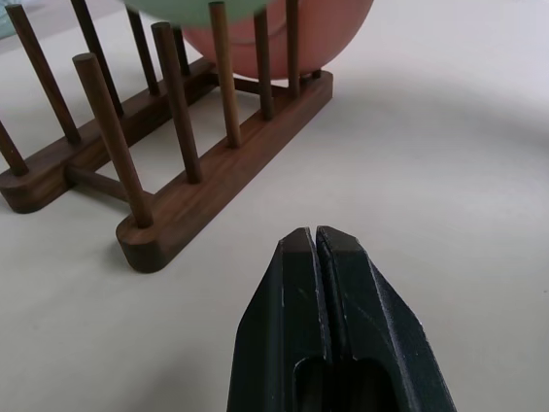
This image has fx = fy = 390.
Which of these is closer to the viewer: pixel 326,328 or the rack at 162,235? pixel 326,328
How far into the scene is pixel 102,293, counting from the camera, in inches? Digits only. 6.8
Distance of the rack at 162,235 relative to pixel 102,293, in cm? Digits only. 3.7
